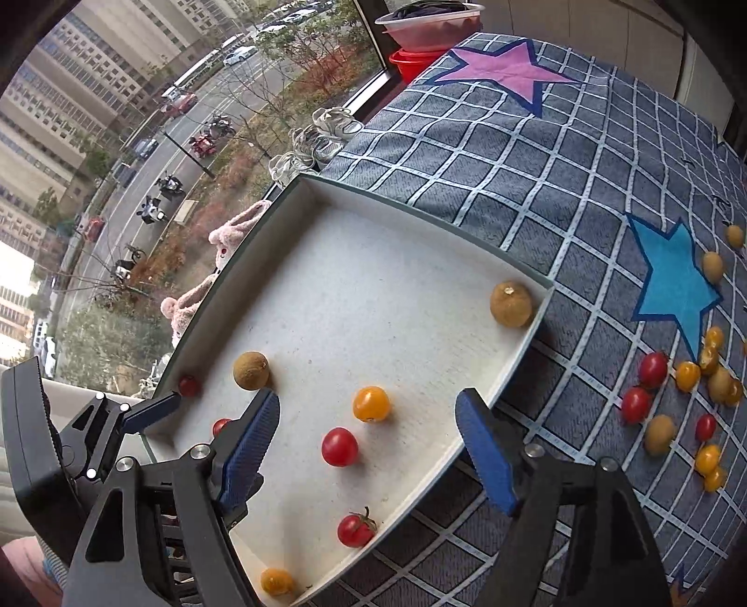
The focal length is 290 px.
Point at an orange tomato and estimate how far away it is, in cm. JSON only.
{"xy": [370, 403], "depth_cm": 15.7}
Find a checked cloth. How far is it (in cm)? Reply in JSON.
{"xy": [537, 187], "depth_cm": 17.8}
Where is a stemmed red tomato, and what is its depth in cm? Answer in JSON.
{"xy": [356, 530], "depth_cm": 13.5}
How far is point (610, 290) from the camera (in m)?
0.142
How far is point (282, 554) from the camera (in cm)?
15.7
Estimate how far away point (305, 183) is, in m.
0.219
